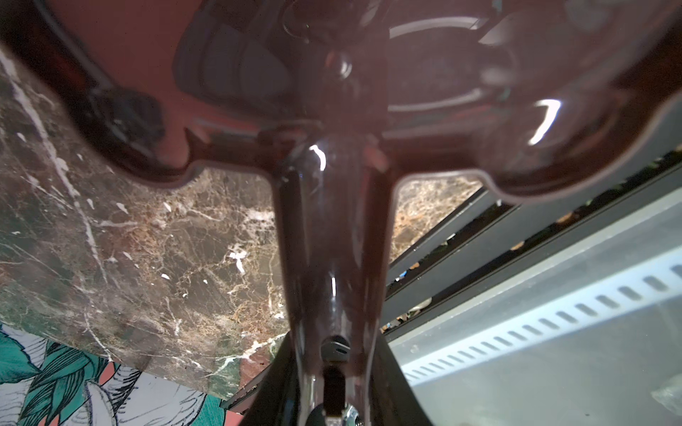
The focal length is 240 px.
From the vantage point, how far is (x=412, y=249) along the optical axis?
142 millimetres

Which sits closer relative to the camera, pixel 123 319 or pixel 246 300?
pixel 246 300

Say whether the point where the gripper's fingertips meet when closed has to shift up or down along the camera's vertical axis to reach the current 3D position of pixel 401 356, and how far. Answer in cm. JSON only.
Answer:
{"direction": "down", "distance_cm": 7.5}

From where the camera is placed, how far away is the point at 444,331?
181mm

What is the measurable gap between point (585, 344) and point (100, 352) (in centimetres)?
57.2

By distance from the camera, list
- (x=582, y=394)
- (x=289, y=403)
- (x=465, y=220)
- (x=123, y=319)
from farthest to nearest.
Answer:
(x=123, y=319) > (x=582, y=394) > (x=465, y=220) > (x=289, y=403)

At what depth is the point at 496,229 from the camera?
0.124 m

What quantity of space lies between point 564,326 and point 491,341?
1.82 inches

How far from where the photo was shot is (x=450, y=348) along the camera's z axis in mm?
196

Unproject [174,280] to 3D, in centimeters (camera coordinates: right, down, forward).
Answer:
(-13.5, 5.9, 20.3)

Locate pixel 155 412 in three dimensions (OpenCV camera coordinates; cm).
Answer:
(-30.9, 33.4, 41.3)

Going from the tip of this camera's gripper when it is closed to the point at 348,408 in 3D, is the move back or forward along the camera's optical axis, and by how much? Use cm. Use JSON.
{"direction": "back", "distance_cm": 3.4}

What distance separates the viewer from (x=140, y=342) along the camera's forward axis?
30.8 centimetres

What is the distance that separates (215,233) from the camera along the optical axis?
0.522 ft

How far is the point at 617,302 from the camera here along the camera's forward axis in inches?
5.40

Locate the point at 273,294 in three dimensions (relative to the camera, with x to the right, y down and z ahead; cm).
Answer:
(-4.9, 6.7, 19.3)

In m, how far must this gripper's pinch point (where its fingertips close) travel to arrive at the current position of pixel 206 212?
0.106

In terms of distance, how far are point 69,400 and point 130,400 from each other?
0.080 metres

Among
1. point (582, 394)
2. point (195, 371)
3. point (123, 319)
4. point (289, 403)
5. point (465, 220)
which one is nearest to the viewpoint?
point (289, 403)

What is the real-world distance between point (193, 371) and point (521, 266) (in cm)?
42.4

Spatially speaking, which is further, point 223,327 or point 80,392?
point 80,392

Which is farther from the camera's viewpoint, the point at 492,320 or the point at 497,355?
the point at 497,355

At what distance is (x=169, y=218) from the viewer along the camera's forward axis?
0.157 m

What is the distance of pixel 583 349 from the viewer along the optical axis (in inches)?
6.63

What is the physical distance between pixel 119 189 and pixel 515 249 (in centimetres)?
23.5

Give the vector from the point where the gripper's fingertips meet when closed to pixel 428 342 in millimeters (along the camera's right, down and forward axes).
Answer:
(78, 53, 101)

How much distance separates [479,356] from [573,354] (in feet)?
0.200
